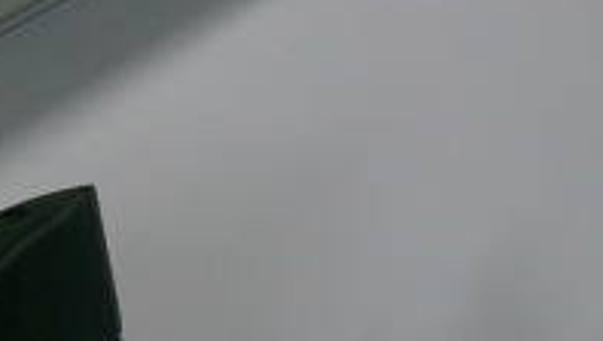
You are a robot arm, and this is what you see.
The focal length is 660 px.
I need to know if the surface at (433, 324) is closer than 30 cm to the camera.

Yes

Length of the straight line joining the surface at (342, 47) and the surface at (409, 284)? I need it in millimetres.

91 mm

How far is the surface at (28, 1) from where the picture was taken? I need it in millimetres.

228 mm

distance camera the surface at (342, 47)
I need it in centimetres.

22.2 cm

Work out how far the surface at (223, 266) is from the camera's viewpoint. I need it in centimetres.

17.0 cm

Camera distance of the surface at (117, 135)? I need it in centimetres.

20.1 cm

